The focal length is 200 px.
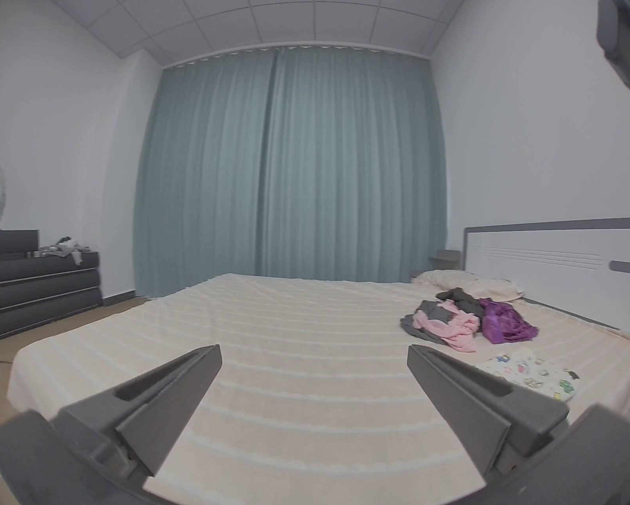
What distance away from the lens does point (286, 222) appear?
69.74 inches

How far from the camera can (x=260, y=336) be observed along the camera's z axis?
60.7 centimetres

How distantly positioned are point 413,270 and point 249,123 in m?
2.122

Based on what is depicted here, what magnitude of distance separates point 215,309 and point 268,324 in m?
0.269

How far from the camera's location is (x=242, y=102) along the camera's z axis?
1706 millimetres

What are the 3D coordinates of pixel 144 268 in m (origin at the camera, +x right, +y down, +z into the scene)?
(-1.844, 0.177, 1.817)

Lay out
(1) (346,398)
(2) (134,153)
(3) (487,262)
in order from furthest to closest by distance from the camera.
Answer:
(2) (134,153) > (3) (487,262) > (1) (346,398)

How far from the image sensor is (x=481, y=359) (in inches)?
17.19

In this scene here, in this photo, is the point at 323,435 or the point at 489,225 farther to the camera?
the point at 489,225

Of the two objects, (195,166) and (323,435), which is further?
(195,166)

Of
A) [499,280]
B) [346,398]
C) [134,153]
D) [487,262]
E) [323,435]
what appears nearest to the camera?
[323,435]

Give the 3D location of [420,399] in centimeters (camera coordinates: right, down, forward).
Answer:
(21.3, 29.7, 33.2)

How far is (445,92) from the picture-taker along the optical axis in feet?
5.020

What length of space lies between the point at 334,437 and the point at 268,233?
1.645 m

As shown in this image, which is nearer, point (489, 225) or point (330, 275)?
point (489, 225)

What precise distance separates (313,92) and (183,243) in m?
1.956

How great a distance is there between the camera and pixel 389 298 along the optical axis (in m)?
1.076

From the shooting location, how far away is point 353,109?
1.711 meters

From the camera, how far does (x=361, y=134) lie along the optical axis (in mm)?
1719

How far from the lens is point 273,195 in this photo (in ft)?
5.763

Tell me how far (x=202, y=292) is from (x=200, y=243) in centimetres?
94.9

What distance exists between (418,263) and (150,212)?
9.144 ft

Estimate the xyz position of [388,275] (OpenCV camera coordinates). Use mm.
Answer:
(666, 203, 1782)
